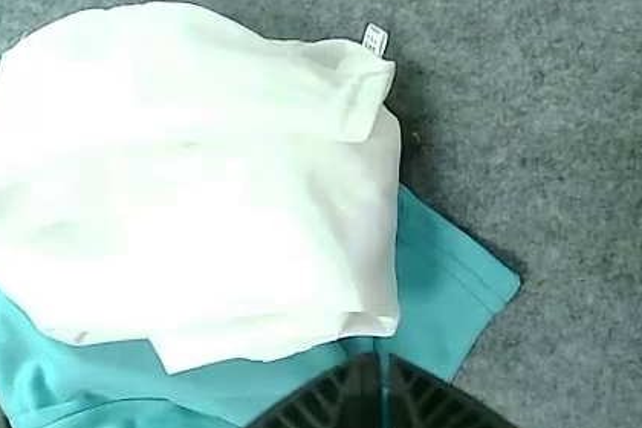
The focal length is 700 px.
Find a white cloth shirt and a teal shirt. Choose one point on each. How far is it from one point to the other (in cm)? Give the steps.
White cloth shirt: pixel (175, 178), depth: about 22.0 cm
Teal shirt: pixel (110, 427), depth: about 24.1 cm
Difference across the image: about 8.9 cm
Depth difference = 24.1 - 22.0 = 2.1 cm
Total distance = sqrt(difference across the image^2 + depth difference^2) = sqrt(8.9^2 + 2.1^2) = 9.1 cm
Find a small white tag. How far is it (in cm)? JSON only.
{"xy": [376, 37], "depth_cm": 27.5}
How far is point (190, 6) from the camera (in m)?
0.237
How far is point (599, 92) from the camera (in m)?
0.270
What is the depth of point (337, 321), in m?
0.216
